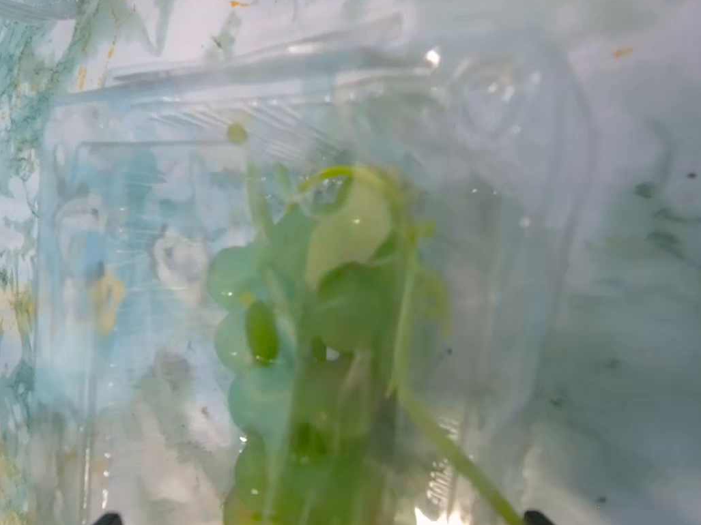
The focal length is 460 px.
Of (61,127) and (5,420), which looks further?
(5,420)

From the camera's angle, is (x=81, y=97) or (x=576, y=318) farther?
(x=81, y=97)

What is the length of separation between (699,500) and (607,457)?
0.054ft

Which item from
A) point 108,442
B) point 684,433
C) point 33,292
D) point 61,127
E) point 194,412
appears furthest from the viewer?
point 33,292

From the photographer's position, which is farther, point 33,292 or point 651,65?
point 33,292

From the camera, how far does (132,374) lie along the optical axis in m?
0.22

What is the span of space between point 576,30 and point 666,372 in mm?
74

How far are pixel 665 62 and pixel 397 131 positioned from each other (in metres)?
0.06

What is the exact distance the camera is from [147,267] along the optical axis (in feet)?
0.71

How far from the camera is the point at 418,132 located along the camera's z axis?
0.441 ft

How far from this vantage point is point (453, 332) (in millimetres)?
128

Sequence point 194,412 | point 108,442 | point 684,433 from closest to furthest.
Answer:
point 684,433 < point 194,412 < point 108,442

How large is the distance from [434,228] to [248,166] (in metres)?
0.08

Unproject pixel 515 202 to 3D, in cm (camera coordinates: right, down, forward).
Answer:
(4.0, -1.4, 11.9)

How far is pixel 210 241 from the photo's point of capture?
18.7 centimetres

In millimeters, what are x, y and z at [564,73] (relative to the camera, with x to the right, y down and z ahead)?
(49, -41, 114)

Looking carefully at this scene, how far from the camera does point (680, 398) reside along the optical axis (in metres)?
0.10

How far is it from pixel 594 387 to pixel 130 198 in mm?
213

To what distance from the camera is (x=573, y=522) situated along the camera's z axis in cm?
11.0

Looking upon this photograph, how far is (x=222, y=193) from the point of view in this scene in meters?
0.18

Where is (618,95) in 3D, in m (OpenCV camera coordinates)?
(0.058, -0.034, 0.108)

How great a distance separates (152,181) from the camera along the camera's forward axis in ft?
0.70

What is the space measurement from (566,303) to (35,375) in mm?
340
